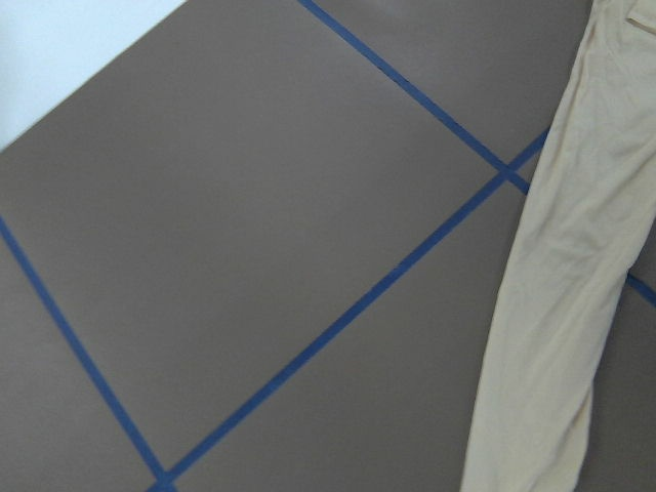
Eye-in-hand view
Say the depth of the spot at (x=136, y=392). Report lengths in inches.
roughly 16.9 in
Say the depth of the spot at (x=409, y=414). Report lengths in inches.
roughly 15.5 in
Say the depth of the spot at (x=566, y=45). Report lengths in inches.
roughly 18.2 in
Say the depth of the spot at (x=359, y=30). Report lengths in inches.
roughly 19.7 in
